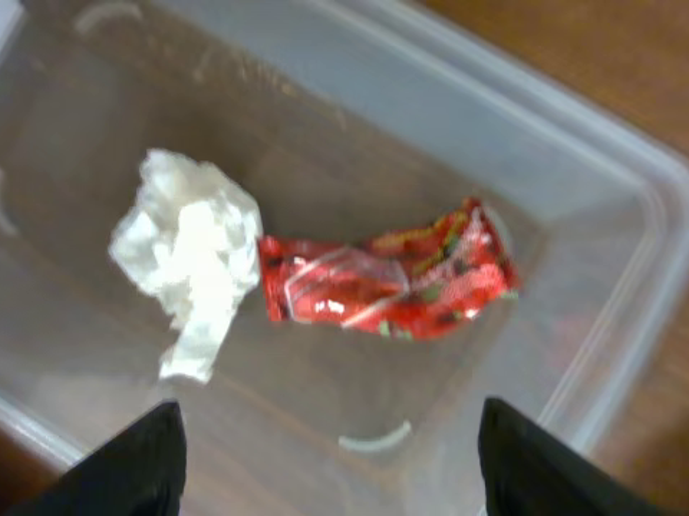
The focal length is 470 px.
The forward offset of the wrapper near (406, 284) from the gripper's fingertips along the gripper's pointing direction is 11.5 centimetres.
Measured from the fingertips, the white tissue is 13.5 centimetres away.
The side of the gripper that the wrapper near (406, 284) is on is the right.
